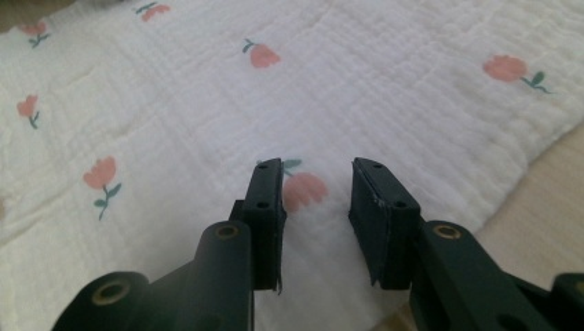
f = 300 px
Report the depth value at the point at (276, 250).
0.076 m.

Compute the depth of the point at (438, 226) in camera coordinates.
0.068 m.

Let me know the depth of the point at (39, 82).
0.213 m.

